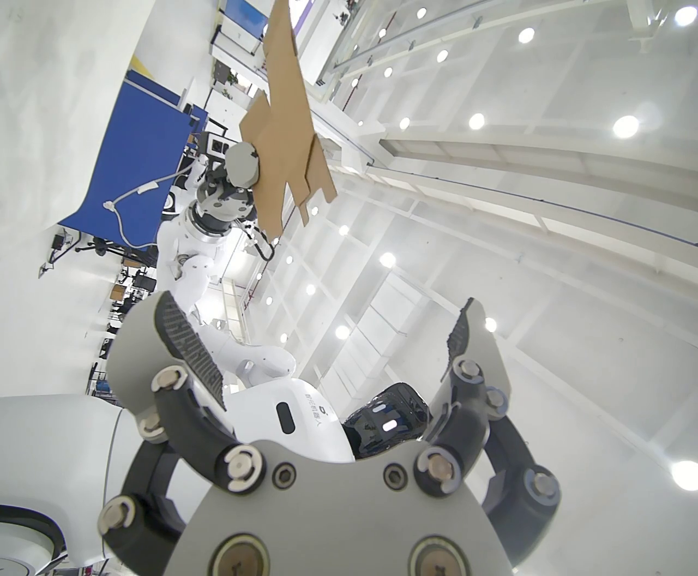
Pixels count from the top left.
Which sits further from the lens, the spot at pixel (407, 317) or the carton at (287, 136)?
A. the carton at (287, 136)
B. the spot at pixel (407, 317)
B

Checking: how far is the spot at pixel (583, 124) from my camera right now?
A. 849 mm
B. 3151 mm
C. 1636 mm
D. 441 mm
B

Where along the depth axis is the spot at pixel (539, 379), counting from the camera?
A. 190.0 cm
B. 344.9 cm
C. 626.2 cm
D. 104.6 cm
B

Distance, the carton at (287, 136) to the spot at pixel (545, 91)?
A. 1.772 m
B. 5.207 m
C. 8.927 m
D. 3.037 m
B

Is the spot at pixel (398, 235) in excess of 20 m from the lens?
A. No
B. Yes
A

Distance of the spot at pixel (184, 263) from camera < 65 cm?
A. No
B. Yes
B

